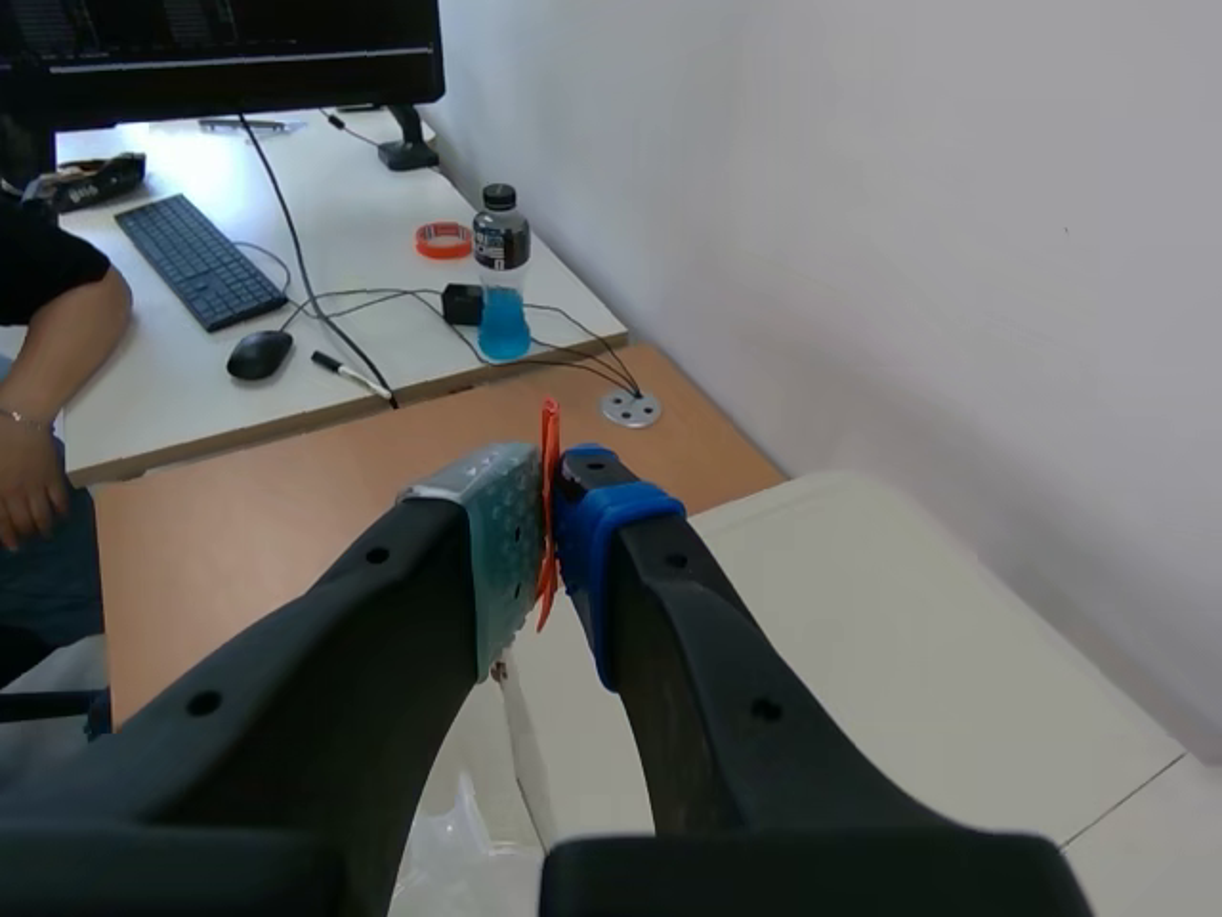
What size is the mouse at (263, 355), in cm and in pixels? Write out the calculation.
Real size ≈ 6.5 cm
Edge pixels: (230, 355), (285, 355)
Size in pixels = 285 − 230 = 55 px
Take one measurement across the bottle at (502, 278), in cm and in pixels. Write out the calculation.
Real size ≈ 22.9 cm
Edge pixels: (502, 184), (502, 360)
Size in pixels = 360 − 184 = 176 px
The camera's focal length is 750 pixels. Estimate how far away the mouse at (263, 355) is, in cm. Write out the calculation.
Depth = focal length × real size ÷ size in pixels = 750 × 6.5 ÷ 55 = 88.6 cm
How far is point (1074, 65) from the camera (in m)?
0.494
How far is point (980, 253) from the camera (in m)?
0.595
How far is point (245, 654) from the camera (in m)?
0.070
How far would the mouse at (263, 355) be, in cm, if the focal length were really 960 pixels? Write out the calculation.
Depth = focal length × real size ÷ size in pixels = 960 × 6.5 ÷ 55 = 113.5 cm
